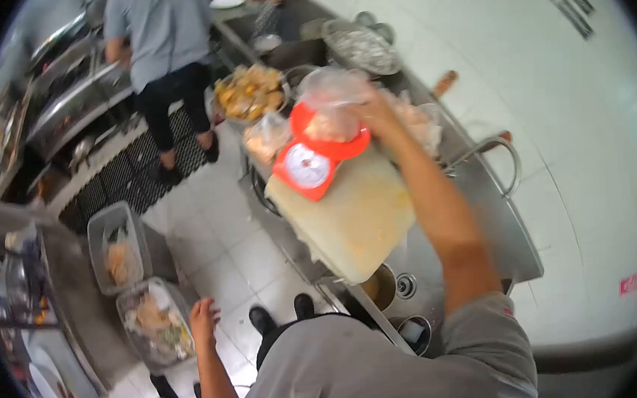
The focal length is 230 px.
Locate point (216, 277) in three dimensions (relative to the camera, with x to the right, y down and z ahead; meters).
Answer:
(-0.585, 0.455, 1.185)

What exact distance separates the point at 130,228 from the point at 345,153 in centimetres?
93.9

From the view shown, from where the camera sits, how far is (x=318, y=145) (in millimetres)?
456

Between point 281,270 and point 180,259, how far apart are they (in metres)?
0.617

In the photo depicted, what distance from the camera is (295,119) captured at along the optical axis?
446 mm

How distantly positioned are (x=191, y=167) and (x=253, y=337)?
1.132 m

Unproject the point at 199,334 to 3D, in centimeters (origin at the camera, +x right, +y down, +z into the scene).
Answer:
(-25.2, 28.4, 37.7)

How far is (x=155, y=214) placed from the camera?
1201 millimetres

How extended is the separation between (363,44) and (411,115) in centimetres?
31.5

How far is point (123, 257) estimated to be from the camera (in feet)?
2.379

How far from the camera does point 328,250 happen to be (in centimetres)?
54.0

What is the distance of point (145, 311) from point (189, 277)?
0.513m

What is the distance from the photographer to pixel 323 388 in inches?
7.96

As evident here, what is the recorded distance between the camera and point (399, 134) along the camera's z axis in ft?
1.141

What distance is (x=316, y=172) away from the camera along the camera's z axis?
0.531m

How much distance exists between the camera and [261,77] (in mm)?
569

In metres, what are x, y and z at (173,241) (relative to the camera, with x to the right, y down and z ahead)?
(-0.866, 0.257, 1.162)

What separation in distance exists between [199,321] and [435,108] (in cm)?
87.9
